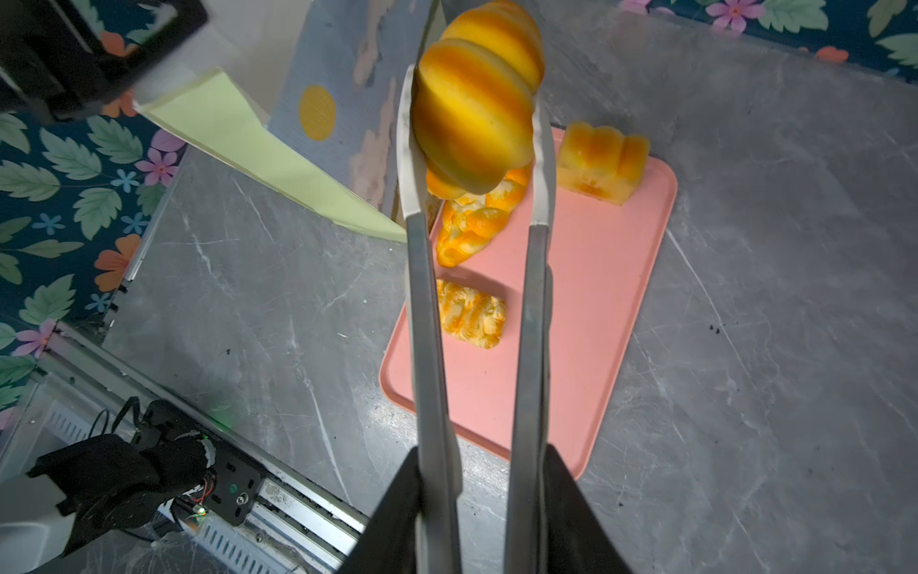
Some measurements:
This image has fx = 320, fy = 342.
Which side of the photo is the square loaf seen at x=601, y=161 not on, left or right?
Left

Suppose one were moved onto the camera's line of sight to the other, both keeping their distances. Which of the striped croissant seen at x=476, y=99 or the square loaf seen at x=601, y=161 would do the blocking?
The striped croissant

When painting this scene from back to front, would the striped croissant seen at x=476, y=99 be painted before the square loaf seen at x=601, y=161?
No

